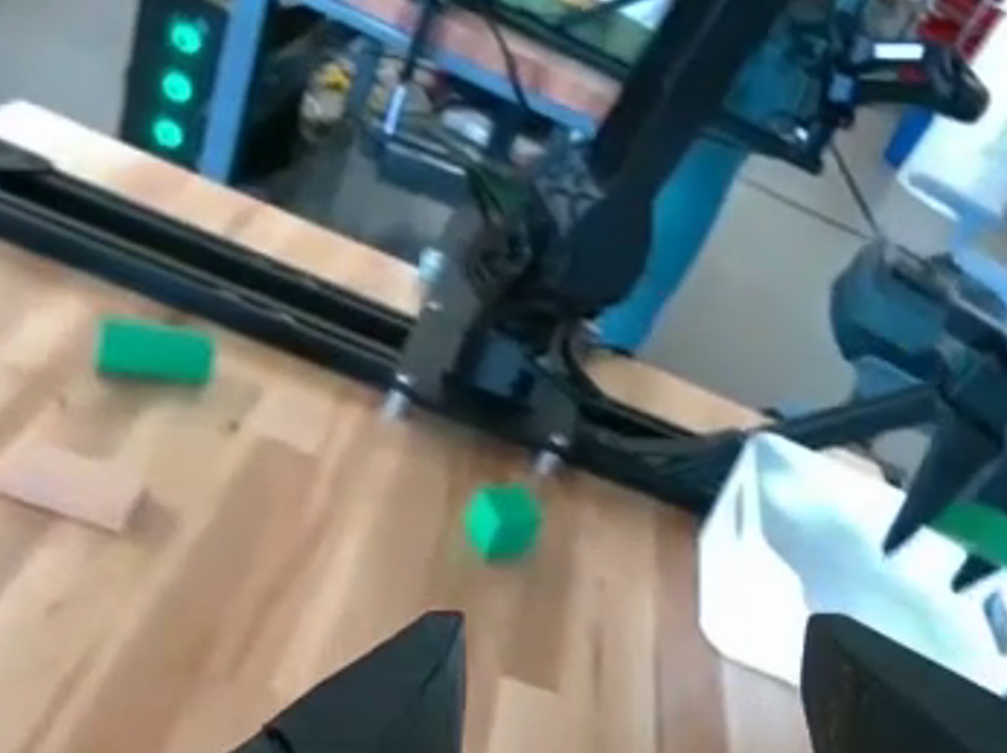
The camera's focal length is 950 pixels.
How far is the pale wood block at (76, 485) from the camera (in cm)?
43.0
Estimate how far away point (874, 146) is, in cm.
481.8
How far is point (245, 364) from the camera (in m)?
0.58
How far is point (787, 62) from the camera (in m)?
1.60
